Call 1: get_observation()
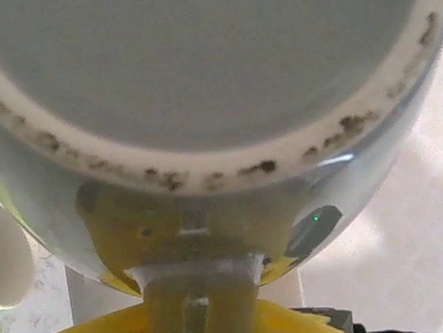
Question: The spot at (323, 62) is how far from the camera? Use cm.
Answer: ~5.0 cm

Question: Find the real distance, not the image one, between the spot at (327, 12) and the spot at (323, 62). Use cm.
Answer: ~0.6 cm

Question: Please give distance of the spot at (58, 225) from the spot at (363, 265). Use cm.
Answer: ~60.4 cm

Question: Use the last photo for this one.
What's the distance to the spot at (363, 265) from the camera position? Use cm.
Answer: ~61.6 cm

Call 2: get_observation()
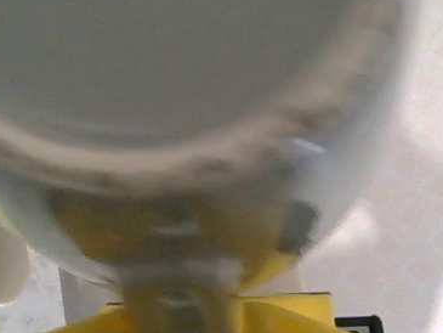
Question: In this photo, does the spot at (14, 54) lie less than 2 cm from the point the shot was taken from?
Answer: no

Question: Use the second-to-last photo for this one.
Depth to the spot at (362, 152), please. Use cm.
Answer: ~5.1 cm

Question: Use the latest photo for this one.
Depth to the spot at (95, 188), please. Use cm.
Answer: ~4.9 cm

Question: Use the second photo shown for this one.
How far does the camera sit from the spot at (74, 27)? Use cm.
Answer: ~5.1 cm

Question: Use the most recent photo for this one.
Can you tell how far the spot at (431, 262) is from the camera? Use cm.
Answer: ~60.1 cm

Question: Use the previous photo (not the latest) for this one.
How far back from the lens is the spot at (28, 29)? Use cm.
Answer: ~4.8 cm

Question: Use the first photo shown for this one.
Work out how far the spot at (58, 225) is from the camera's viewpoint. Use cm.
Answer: ~5.9 cm

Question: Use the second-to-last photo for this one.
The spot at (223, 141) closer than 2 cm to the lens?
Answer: no

